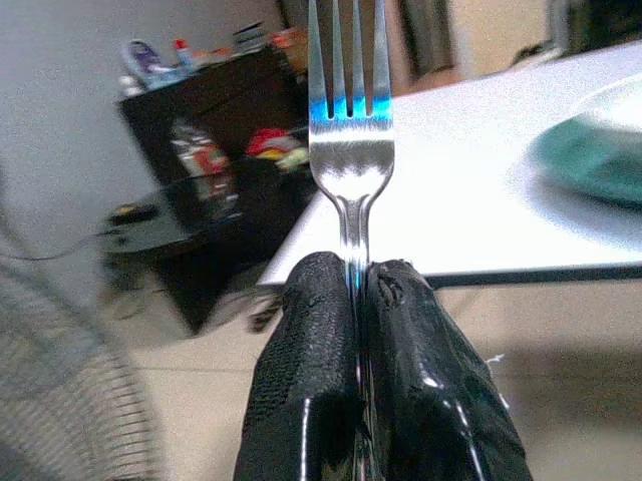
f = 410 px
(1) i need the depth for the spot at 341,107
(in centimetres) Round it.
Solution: Its depth is about 11 cm.
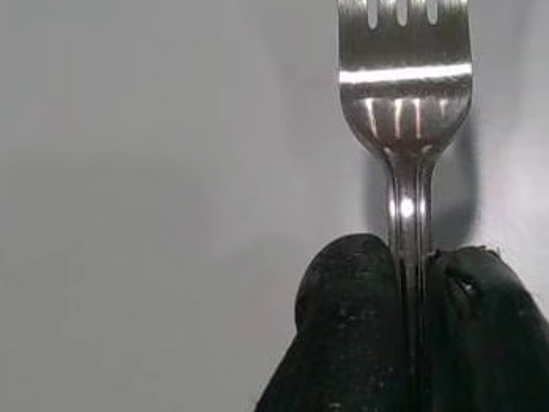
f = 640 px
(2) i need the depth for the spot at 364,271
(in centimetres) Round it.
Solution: Its depth is about 8 cm.
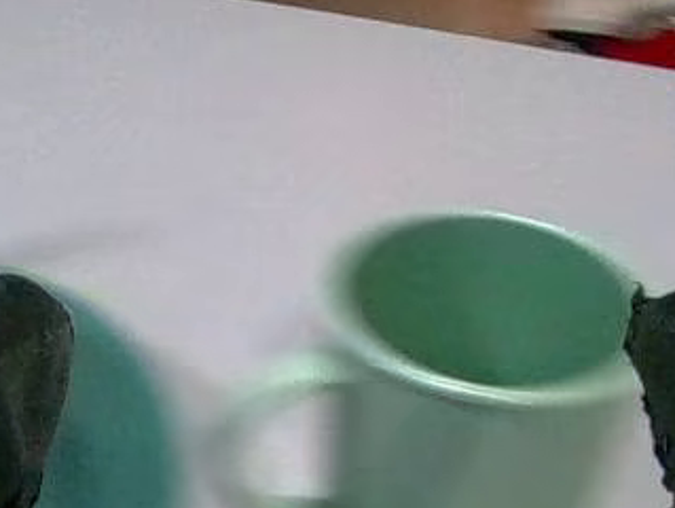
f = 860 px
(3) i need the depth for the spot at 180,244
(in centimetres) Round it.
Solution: Its depth is about 37 cm.
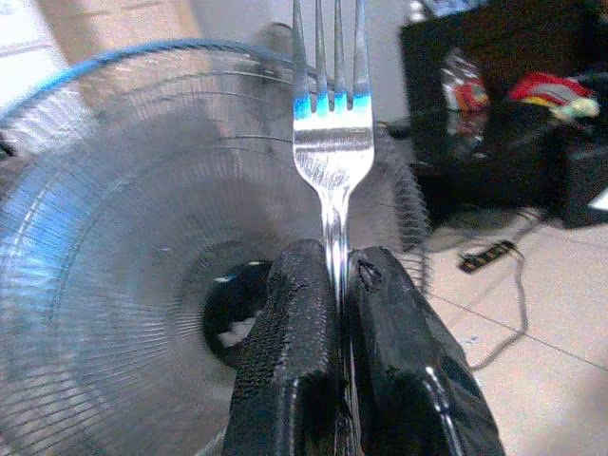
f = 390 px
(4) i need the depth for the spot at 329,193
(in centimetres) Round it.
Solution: Its depth is about 11 cm.
